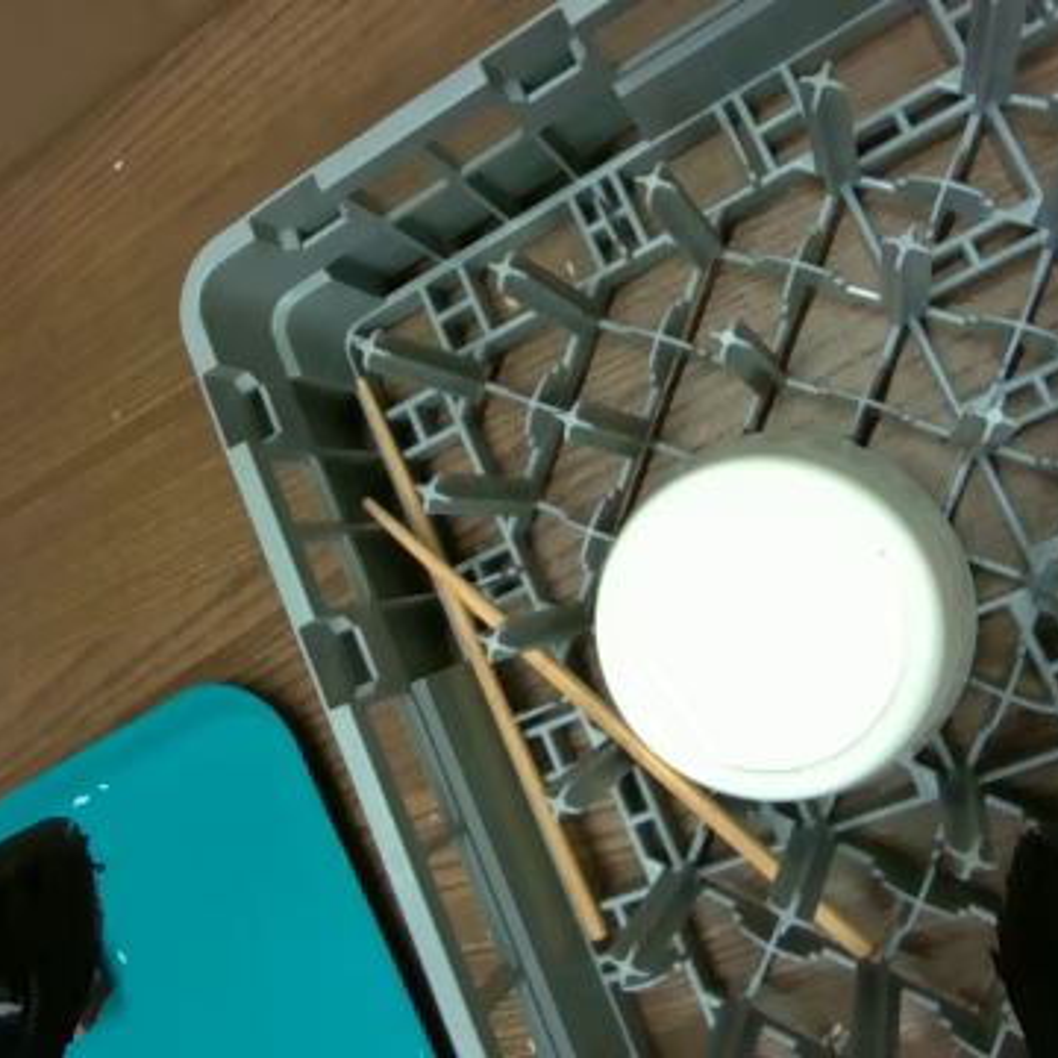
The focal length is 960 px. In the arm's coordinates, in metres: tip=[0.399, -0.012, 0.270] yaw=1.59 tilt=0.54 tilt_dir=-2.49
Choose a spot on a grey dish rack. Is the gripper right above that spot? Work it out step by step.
Grey dish rack: at (742, 216)
Spot straight below the gripper: (769, 651)
Offset right in the image ~ -0.022 m
Offset up in the image ~ 0.150 m
Image right, in the arm's axes = (cos(yaw), sin(yaw)) = (cos(1.59), sin(1.59)) = (-0.019, 1.000)
Image up, in the arm's axes = (-sin(yaw), cos(yaw)) = (-1.000, -0.019)
Move = offset right * image right + offset up * image up = -0.022 * (-0.019, 1.000) + 0.150 * (-1.000, -0.019) = (-0.150, -0.025) m
Goal = tip + move = (0.399, -0.012) + (-0.150, -0.025) = (0.249, -0.037) m
Length of the move = sqrt((-0.150)**2 + (-0.025)**2) = 0.152 m
Lined up (within 0.02 m)? 0.152 >= 0.02, so no
